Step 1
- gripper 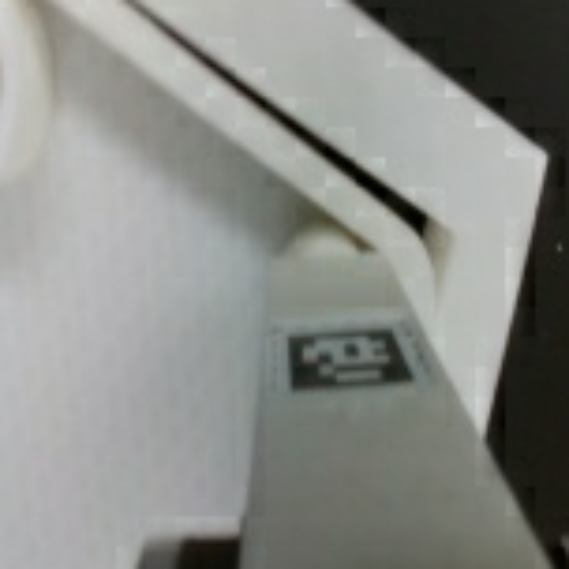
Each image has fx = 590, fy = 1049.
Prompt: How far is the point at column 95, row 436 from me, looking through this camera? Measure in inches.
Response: 7.4 inches

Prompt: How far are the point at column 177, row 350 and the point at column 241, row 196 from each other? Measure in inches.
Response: 1.3 inches

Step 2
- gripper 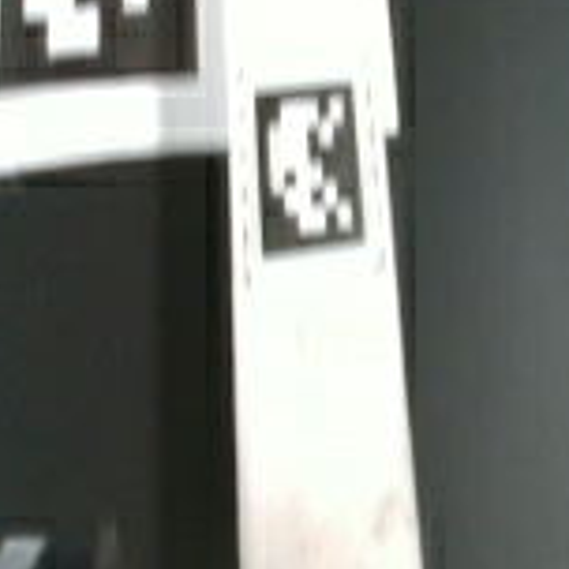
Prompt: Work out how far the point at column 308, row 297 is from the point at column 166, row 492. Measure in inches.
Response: 1.7 inches

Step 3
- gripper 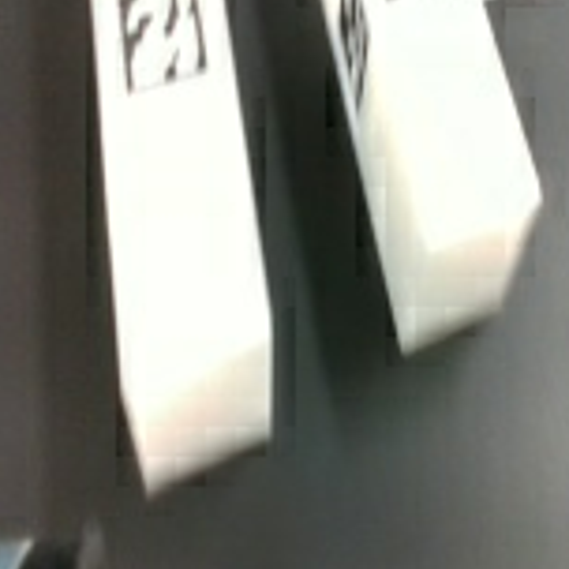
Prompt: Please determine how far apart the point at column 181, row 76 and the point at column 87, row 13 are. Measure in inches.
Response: 2.3 inches

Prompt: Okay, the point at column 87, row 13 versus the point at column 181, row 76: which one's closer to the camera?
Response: the point at column 181, row 76

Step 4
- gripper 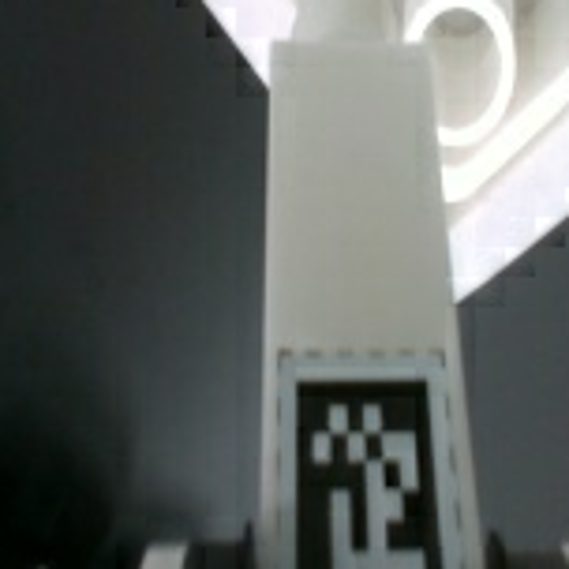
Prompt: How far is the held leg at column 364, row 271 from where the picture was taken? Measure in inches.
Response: 3.4 inches

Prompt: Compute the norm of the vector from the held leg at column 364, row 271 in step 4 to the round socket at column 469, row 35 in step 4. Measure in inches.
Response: 4.9 inches

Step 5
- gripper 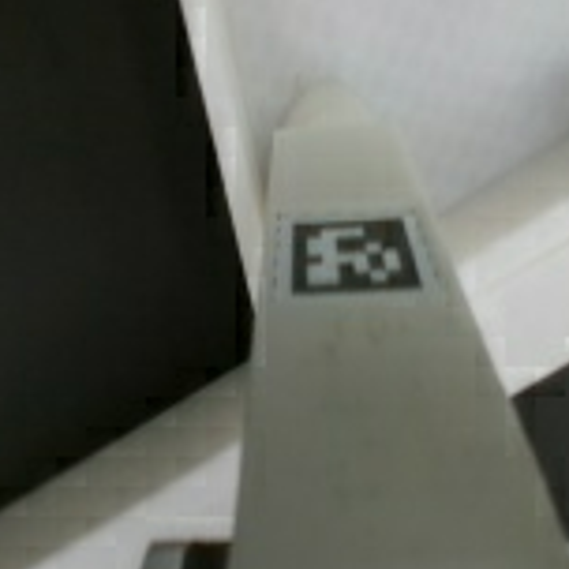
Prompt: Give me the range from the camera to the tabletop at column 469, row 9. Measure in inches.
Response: 6.7 inches

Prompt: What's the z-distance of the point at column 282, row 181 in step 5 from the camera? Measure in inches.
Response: 4.8 inches

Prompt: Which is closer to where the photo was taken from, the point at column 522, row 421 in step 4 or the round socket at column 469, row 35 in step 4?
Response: the round socket at column 469, row 35 in step 4

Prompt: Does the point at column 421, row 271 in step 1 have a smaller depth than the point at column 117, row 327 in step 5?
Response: yes

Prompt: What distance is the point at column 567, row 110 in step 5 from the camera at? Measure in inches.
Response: 7.0 inches

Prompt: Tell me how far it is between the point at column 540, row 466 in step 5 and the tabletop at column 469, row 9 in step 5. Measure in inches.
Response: 3.8 inches

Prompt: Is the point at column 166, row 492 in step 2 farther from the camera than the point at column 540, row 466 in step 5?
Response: no

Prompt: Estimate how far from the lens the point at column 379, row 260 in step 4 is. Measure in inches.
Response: 3.4 inches

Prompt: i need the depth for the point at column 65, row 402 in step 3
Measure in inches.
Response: 6.0 inches

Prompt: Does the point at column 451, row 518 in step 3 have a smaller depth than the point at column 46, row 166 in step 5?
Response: yes

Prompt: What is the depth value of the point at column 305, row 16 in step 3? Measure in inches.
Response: 7.5 inches

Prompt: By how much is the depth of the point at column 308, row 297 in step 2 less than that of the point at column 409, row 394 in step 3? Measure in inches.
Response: 1.7 inches

